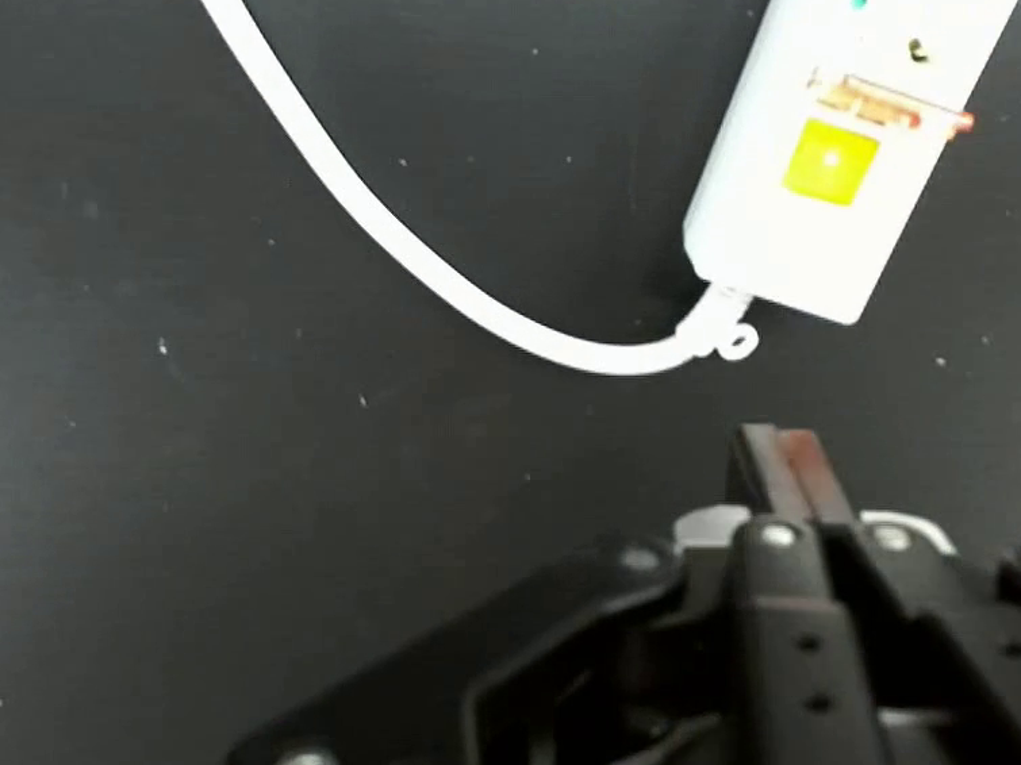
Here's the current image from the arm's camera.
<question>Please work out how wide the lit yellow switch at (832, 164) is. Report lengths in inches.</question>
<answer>It measures about 0.8 in.</answer>
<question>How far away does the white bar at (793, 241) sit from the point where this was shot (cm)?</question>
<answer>I'd estimate 27.1 cm.</answer>
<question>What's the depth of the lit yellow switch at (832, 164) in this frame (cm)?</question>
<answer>Approximately 26.1 cm.</answer>
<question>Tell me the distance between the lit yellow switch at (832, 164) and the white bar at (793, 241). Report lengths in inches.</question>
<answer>Best guess: 0.9 in.</answer>
